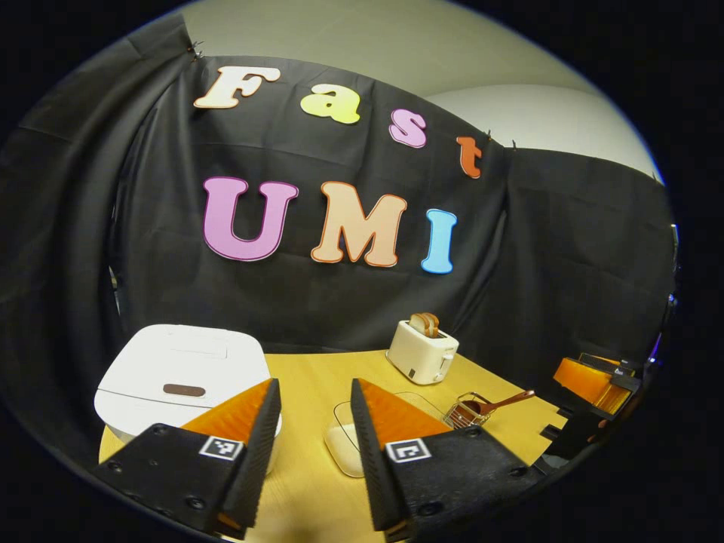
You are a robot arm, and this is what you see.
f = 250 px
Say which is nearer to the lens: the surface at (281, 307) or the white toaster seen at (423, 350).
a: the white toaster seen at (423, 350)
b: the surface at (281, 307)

a: the white toaster seen at (423, 350)

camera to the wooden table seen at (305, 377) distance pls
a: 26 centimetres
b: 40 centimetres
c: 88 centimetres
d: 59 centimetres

d: 59 centimetres

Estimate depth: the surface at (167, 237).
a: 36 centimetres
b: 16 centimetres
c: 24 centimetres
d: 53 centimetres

d: 53 centimetres

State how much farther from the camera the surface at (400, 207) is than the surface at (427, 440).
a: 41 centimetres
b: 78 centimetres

b: 78 centimetres

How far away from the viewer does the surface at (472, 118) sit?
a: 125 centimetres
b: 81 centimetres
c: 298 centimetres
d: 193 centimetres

b: 81 centimetres

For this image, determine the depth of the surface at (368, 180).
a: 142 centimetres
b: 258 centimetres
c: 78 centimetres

c: 78 centimetres

